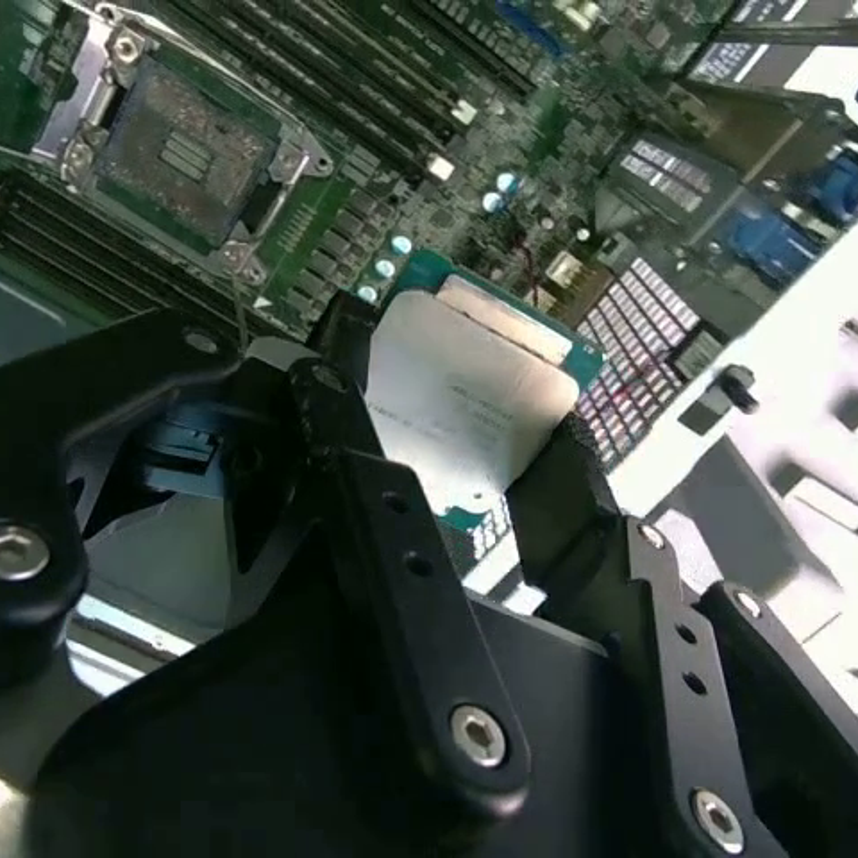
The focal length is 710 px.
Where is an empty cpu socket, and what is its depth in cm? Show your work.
Location: (186, 151)
Endpoints: (133, 229), (230, 77)
Span in the image = √((230 − 133)² + (229 − 77)²) = 180 px
Actual span ≈ 7.6 cm
Distance = focal length × actual span / span in the image = 710 × 7.6 / 180 = 30.0 cm
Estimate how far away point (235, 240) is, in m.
0.30
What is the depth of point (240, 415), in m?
0.11
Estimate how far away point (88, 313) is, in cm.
32.2
